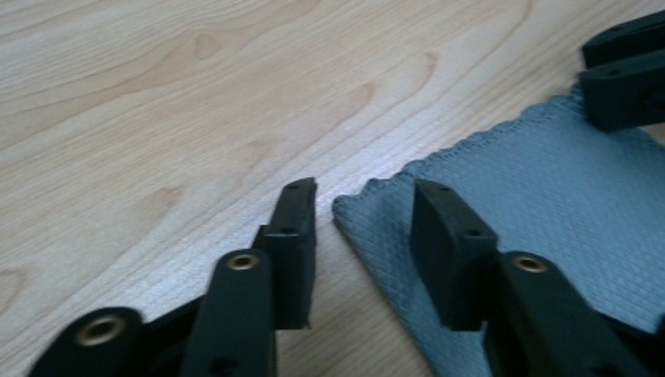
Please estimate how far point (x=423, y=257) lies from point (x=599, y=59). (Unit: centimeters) 11.3 cm
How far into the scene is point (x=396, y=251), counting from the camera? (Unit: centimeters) 9.2 cm
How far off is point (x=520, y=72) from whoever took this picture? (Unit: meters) 0.146 m
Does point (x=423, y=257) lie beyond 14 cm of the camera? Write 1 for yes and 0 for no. 0
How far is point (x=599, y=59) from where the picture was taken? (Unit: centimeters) 13.1 cm
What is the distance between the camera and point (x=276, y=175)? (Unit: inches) 4.7 in
